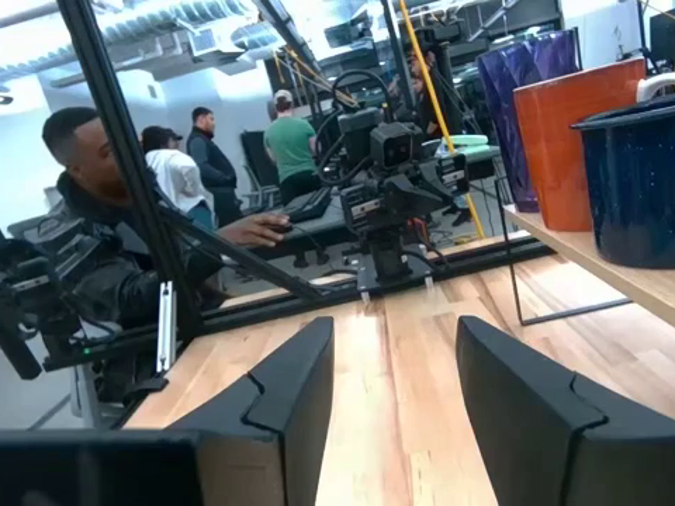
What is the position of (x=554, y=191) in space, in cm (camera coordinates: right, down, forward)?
(16.9, -4.7, 34.5)

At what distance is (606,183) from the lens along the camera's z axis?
0.856 ft

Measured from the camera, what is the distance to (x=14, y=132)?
3724 millimetres

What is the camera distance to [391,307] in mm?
677

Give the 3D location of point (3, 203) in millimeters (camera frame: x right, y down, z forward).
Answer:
(-2512, -376, 3544)

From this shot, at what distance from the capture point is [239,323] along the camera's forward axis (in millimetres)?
790

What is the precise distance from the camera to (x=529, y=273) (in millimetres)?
677

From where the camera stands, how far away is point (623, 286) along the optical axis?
0.829 ft

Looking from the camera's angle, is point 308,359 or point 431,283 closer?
point 308,359

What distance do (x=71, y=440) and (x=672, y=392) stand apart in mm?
455

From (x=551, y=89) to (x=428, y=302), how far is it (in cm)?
38.9

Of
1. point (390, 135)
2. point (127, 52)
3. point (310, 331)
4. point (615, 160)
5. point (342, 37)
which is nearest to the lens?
point (310, 331)

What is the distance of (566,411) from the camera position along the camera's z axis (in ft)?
0.203

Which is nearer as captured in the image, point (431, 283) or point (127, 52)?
point (431, 283)

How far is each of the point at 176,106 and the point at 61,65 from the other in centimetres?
94.5

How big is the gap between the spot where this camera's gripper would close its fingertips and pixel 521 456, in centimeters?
4.1

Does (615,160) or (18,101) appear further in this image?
(18,101)

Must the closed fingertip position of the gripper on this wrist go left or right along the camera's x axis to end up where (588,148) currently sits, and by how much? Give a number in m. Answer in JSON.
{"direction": "right", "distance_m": 0.135}

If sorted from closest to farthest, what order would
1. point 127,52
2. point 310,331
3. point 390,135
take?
point 310,331, point 390,135, point 127,52

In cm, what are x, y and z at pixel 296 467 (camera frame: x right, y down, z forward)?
(-0.6, 3.1, 6.6)

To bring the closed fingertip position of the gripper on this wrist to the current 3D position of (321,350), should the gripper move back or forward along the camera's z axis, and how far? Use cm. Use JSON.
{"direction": "back", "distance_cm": 2.3}

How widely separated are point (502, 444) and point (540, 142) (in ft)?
1.026

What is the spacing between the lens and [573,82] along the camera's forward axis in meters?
0.314

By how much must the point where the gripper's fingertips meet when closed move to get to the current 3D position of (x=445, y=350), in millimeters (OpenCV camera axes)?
(107, 92, 405)

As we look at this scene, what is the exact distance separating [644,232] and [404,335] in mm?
355

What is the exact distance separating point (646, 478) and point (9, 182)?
14.452 ft

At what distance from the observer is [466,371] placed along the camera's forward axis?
0.318 feet
